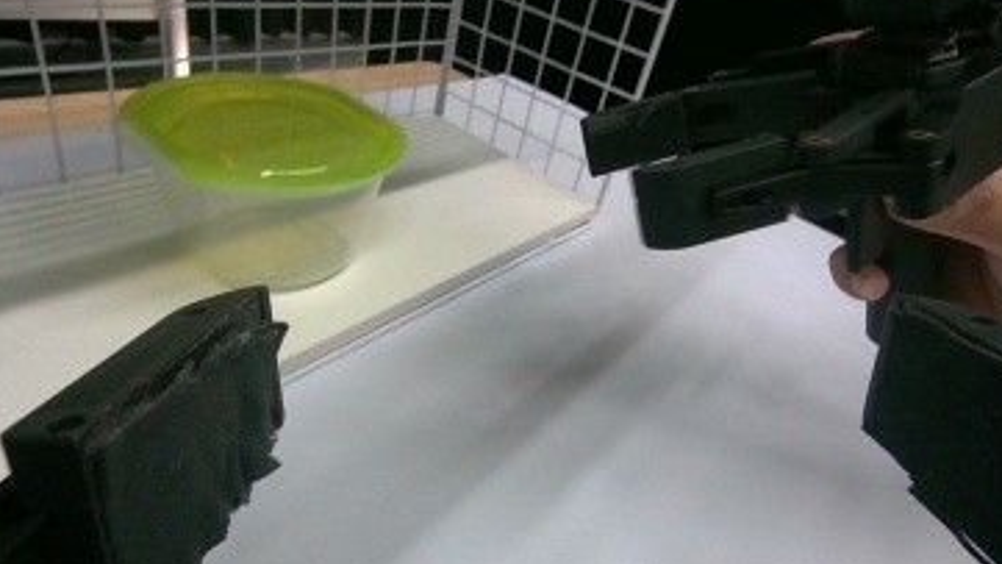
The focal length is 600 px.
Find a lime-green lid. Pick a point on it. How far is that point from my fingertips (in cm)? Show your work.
Where the fingertips would meet: at (567, 332), depth ≈ 11.4 cm
Lime-green lid: at (248, 131), depth ≈ 26.3 cm
Ahead = object depth - fingertip depth = 26.3 - 11.4 = 14.9 cm
Right of the fingertips ≈ -12.7 cm
Down from the fingertips ≈ -7.8 cm
Total distance = sqrt(ahead^2 + right^2 + down^2) = sqrt(14.9^2 + (-12.7)^2 + (-7.8)^2) = 21.1 cm
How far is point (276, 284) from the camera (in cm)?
25.8
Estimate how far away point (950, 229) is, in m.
0.184
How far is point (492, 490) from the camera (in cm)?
22.5
